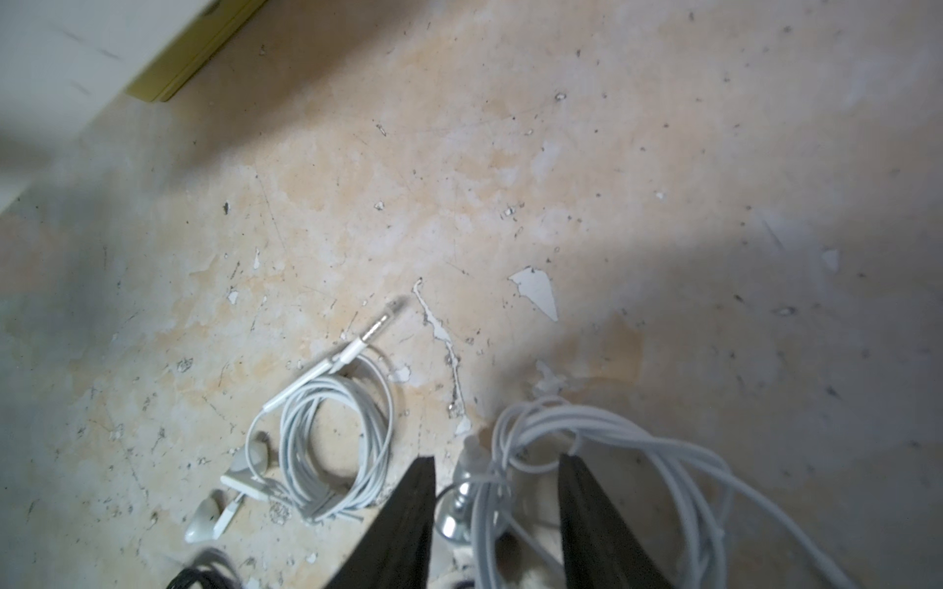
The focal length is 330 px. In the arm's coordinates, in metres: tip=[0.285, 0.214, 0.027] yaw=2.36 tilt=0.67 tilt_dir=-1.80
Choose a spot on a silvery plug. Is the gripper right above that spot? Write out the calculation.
Silvery plug: pixel (456, 520)
Going straight down, the gripper lands at: (502, 460)
Error right in the image ≈ -0.016 m
Error up in the image ≈ -0.020 m
Image right, in the arm's axes = (cos(yaw), sin(yaw)) = (cos(2.36), sin(2.36)) = (-0.710, 0.704)
Image up, in the arm's axes = (-sin(yaw), cos(yaw)) = (-0.704, -0.710)
Move = error right × image right + error up × image up = -0.016 × (-0.710, 0.704) + (-0.020) × (-0.704, -0.710) = (0.025, 0.003) m
New position = tip + move = (0.285, 0.214) + (0.025, 0.003) = (0.310, 0.217) m
Length of the move = √(0.025² + 0.003²) = 0.025 m
Lined up (within 0.02 m)? 0.025 ≥ 0.02, so no
